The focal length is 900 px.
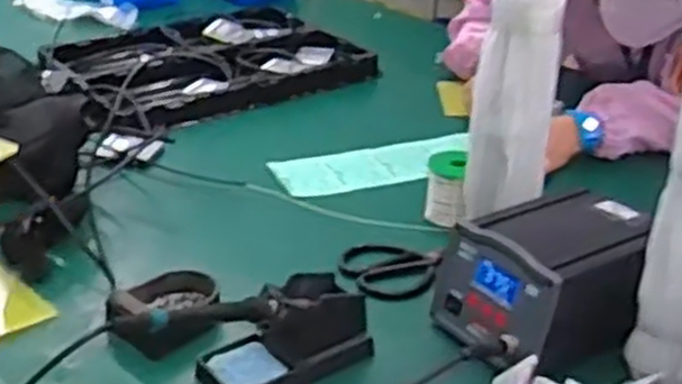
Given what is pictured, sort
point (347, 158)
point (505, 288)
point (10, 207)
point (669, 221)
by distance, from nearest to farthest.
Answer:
point (669, 221) < point (505, 288) < point (10, 207) < point (347, 158)

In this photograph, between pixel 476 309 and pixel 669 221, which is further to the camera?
pixel 476 309

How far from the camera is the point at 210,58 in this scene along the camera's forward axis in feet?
4.634

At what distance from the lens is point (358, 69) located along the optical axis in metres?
1.393

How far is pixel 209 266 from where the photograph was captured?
40.92 inches

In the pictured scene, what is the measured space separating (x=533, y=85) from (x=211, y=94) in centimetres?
61.0

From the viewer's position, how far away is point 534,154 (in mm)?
840

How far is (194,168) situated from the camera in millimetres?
1130

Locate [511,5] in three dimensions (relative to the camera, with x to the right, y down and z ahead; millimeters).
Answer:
(150, -165, 788)

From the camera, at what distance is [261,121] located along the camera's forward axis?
126.7cm

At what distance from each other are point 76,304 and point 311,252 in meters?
0.279

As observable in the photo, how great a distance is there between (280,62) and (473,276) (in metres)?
0.698

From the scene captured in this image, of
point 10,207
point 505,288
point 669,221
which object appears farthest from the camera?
point 10,207

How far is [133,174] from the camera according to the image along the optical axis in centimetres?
111.8

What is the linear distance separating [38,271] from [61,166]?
6.97 inches

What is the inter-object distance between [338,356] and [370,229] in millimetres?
256

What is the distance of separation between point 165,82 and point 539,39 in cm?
68.5

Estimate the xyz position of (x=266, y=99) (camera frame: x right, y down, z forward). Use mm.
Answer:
(-112, -139, 1329)

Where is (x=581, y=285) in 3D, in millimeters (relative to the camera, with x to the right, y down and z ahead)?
(196, 75, 749)

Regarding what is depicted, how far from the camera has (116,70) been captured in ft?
4.441

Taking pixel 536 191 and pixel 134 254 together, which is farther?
pixel 134 254

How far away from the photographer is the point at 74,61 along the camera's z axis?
137.0 centimetres

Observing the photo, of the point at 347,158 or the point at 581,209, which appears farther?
the point at 347,158
